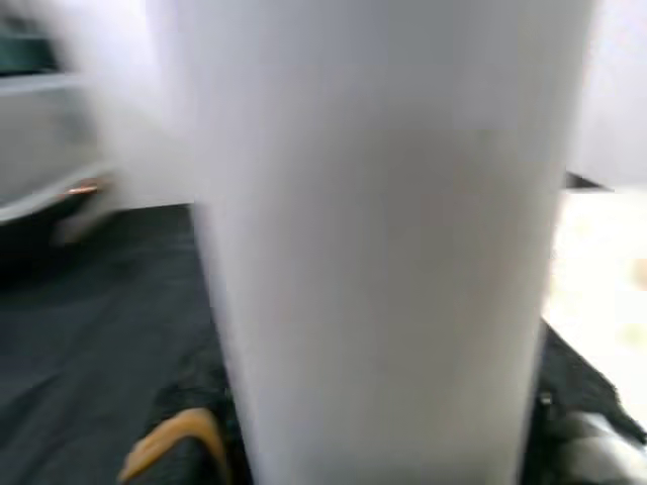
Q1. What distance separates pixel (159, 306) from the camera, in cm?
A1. 39.6 centimeters

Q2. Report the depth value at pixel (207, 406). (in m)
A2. 0.063 meters

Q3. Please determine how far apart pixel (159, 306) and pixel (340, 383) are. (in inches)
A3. 14.8 inches

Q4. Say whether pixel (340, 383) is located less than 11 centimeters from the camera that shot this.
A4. Yes

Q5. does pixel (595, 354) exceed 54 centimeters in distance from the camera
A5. No

